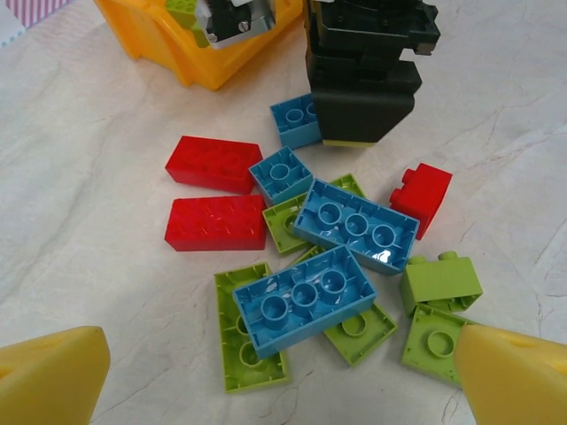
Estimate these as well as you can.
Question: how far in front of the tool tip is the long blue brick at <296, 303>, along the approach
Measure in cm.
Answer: About 6.2 centimeters

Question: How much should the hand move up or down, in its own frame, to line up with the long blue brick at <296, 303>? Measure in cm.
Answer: 3.8 centimeters down

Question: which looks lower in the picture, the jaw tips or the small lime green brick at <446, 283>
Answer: The jaw tips

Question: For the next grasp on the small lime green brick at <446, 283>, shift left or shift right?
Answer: Right

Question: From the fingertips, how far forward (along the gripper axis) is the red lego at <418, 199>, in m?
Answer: About 0.110 meters

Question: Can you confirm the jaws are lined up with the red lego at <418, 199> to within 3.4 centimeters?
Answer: No

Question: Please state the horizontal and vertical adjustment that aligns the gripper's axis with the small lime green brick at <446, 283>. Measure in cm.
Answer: 8.0 centimeters right; 3.1 centimeters down

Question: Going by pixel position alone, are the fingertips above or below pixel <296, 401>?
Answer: Above

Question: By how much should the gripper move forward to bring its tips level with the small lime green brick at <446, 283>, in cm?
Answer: About 6.7 centimeters

